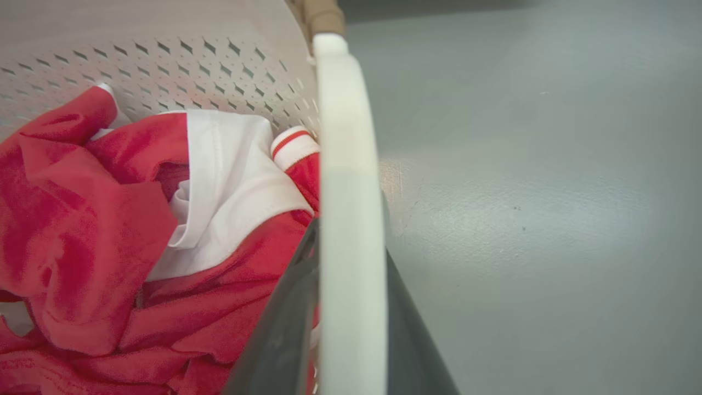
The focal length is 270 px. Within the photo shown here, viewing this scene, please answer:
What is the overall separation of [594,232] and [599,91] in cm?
13.6

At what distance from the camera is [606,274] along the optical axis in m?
0.23

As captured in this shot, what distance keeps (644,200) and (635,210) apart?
0.039 feet

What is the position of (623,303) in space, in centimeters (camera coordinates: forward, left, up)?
(22.2, -23.2, -7.2)

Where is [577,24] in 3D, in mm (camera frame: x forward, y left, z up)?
(257, -226, 194)

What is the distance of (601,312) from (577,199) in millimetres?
99

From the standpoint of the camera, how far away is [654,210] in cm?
22.9

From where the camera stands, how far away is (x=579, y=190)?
0.24 meters

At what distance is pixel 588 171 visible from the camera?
0.800ft

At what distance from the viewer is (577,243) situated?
23.7cm

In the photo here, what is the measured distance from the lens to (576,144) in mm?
248

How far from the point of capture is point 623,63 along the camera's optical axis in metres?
0.25

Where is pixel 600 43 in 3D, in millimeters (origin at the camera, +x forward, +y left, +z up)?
(253, -245, 173)

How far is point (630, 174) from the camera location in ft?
0.78

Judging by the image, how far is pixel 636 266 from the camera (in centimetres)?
22.7
